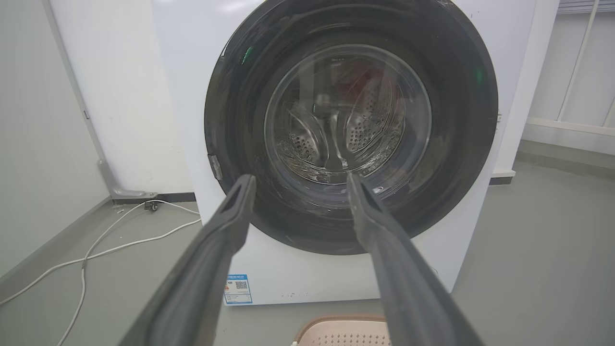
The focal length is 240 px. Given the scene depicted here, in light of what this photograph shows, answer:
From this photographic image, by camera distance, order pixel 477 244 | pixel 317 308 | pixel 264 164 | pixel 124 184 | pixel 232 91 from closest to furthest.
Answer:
pixel 232 91
pixel 264 164
pixel 317 308
pixel 477 244
pixel 124 184

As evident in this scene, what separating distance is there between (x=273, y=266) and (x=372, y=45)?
508 millimetres

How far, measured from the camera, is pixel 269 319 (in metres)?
0.621

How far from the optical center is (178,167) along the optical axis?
1.107 metres

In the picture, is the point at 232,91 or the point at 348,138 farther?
the point at 348,138

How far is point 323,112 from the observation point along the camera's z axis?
0.459 m

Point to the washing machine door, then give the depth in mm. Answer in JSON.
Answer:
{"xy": [461, 116], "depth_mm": 391}

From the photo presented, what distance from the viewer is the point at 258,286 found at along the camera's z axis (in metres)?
0.597

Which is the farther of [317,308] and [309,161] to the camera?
[317,308]

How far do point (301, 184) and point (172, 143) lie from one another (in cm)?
81.6

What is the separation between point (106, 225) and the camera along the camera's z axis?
3.401 feet

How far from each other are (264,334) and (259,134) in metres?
0.505

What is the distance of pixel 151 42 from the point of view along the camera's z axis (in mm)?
856

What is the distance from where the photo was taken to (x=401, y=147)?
494 millimetres

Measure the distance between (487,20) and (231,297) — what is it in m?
0.795

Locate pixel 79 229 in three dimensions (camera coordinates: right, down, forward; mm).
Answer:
(-1013, 275, 1013)

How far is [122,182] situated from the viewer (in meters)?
1.134

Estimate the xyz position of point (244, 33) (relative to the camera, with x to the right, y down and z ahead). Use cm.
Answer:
(-8.8, -19.3, 33.6)
